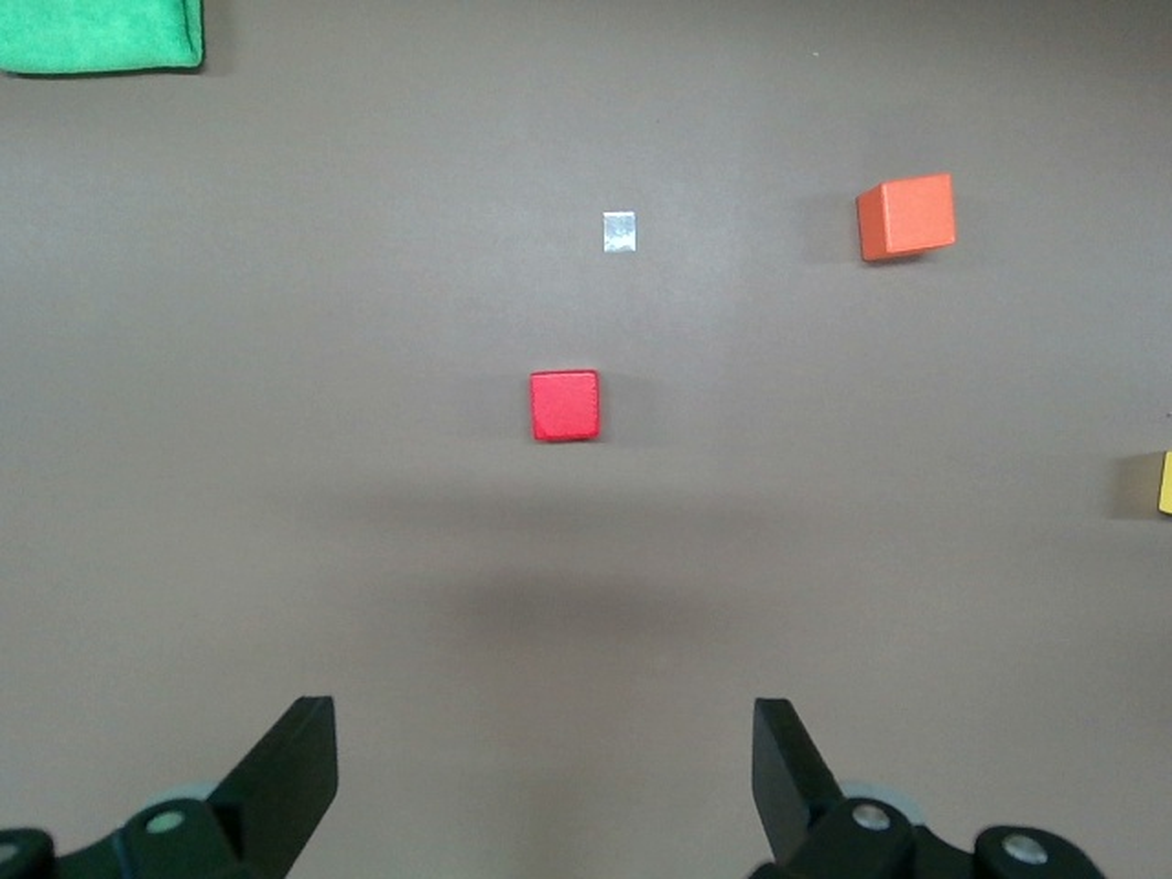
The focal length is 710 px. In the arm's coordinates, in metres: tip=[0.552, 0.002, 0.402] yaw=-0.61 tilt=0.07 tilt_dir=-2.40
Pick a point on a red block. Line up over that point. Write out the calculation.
Red block: at (563, 398)
Spot straight below the gripper: (587, 443)
Gap right in the picture: about -0.016 m
Gap up in the picture: about 0.041 m
Picture right, in the arm's axes = (cos(yaw), sin(yaw)) = (cos(-0.61), sin(-0.61)) = (0.820, -0.573)
Picture up, in the arm's axes = (-sin(yaw), cos(yaw)) = (0.573, 0.820)
Move = gap right * picture right + gap up * picture up = -0.016 * (0.820, -0.573) + 0.041 * (0.573, 0.820) = (0.010, 0.043) m
New position = tip + move = (0.552, 0.002) + (0.010, 0.043) = (0.562, 0.045) m
Length of the move = sqrt(0.010^2 + 0.043^2) = 0.044 m
Lined up to begin with (within 0.02 m)? 0.044 >= 0.02, so no
